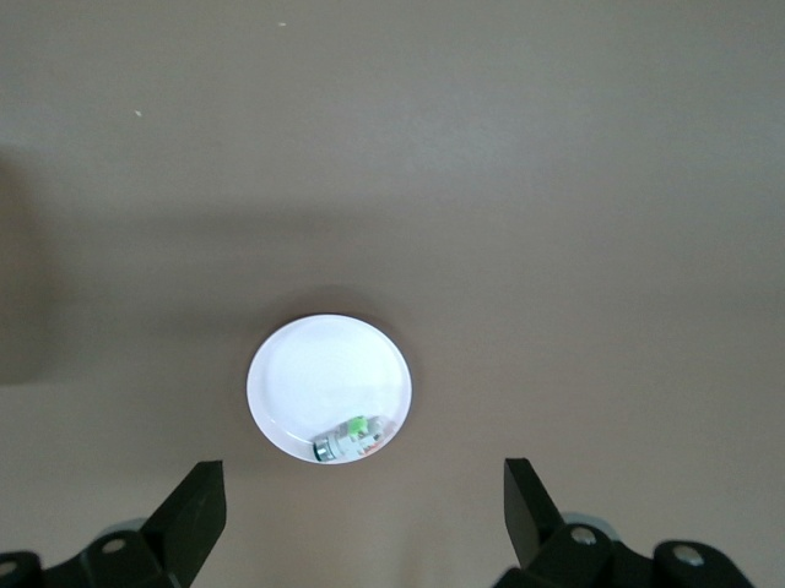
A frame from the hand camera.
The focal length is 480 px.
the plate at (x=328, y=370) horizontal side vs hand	left
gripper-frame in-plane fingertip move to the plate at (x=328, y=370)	left 6.2 centimetres and down 7.0 centimetres
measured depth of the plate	54.5 centimetres
